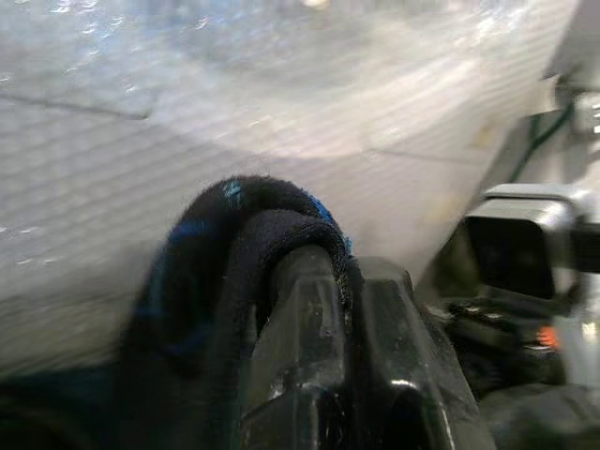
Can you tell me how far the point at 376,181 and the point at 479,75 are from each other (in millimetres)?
123

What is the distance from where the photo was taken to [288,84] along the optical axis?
0.211 meters

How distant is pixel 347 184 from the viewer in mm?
271

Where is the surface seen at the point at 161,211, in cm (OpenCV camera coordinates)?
(-7.5, -0.7, 20.5)

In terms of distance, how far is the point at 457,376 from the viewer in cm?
6.1

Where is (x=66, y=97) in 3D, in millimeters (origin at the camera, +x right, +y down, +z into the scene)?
(-99, -53, 161)

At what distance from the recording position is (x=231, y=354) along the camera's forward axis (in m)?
0.085

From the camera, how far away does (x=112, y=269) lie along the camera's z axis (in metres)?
0.209

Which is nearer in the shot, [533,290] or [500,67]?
[533,290]

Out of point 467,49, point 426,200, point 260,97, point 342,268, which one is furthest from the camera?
point 426,200

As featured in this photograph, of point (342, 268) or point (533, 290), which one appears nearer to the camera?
point (342, 268)

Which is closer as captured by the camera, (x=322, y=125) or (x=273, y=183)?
(x=273, y=183)

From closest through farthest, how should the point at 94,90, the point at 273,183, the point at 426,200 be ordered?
the point at 273,183
the point at 94,90
the point at 426,200

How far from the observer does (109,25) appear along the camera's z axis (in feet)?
0.521

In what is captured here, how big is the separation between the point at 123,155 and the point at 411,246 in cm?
27.6

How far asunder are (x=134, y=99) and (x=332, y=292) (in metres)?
0.150

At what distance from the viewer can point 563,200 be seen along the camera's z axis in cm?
16.2

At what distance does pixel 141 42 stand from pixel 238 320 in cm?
14.1

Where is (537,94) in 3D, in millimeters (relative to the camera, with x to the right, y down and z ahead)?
(236, -130, 381)

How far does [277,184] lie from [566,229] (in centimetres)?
12.6

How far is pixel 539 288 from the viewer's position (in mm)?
167

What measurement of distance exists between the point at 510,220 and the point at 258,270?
0.130 metres

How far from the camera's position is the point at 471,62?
0.957 ft
